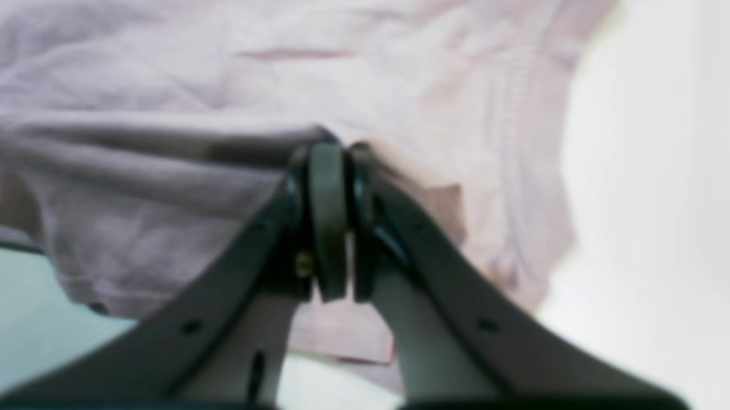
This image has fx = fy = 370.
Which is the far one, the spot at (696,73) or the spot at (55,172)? The spot at (696,73), by depth.
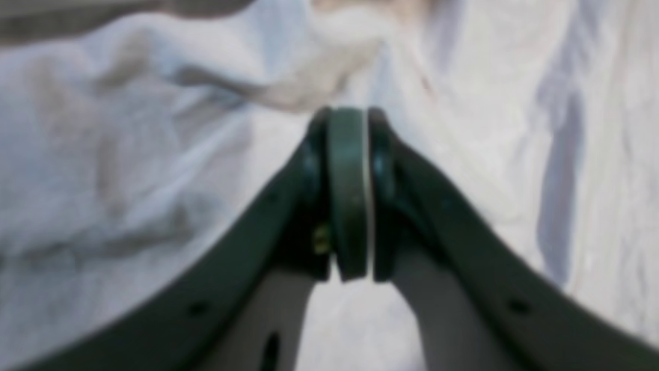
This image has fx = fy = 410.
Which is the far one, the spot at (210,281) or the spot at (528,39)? The spot at (528,39), by depth.
